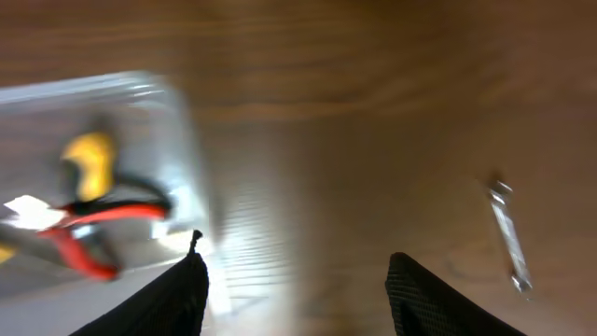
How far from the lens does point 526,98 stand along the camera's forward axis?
0.302 m

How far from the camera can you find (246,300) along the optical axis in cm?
31.7

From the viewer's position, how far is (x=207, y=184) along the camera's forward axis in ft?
0.896

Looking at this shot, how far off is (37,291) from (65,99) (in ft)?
0.596

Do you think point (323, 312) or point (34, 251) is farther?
point (323, 312)

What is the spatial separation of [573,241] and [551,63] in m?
0.229

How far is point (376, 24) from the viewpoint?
0.844 ft

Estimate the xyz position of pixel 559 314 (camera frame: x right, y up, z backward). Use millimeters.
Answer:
(358, -200, -408)

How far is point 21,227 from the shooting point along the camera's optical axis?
256mm

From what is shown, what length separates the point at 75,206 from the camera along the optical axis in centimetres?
25.9

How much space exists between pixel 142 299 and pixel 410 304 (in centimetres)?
6.4

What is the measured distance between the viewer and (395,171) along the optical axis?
302 millimetres

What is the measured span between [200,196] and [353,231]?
0.514 ft

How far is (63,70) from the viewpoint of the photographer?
22.9 cm

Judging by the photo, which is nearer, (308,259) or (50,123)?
(50,123)

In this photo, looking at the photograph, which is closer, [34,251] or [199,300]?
[199,300]

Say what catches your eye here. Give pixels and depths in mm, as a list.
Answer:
- container (177, 140): 257 mm
- pliers (89, 210): 261 mm

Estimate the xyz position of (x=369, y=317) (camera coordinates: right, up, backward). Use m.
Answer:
(0.087, -0.177, -0.352)
